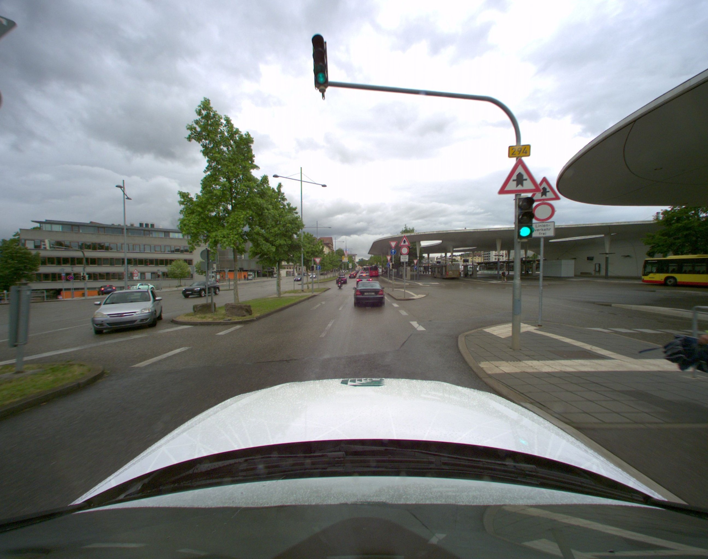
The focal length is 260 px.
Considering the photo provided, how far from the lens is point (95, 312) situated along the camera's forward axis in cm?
870

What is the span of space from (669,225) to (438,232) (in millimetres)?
25096

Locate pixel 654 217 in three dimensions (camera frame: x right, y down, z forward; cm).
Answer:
(3318, -675, 2972)

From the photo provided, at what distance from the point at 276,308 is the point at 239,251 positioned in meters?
3.39

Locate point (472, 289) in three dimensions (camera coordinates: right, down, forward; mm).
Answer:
(11224, 1140, 26209)

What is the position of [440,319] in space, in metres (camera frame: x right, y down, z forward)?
(2.99, 1.51, 9.77)

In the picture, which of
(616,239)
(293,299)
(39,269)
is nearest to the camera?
(293,299)

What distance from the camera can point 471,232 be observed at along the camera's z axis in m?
40.3

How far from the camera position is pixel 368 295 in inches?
530

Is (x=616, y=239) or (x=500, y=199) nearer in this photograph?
(x=500, y=199)

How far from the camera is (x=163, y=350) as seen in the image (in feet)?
20.0

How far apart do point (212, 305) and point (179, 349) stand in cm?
531

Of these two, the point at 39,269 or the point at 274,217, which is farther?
the point at 39,269

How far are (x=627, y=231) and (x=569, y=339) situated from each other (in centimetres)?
4460

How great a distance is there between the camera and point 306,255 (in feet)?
99.9

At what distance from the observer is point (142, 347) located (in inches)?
253

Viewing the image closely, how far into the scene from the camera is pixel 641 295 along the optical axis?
18161mm

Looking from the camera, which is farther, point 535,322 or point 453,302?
point 453,302

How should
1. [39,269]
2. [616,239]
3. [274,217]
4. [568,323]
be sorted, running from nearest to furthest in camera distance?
[568,323] → [274,217] → [39,269] → [616,239]

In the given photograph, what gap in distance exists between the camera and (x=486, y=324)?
8.38m

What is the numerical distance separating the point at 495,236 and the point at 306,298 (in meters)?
35.0

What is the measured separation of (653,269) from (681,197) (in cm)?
1346

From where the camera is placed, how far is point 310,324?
904 centimetres
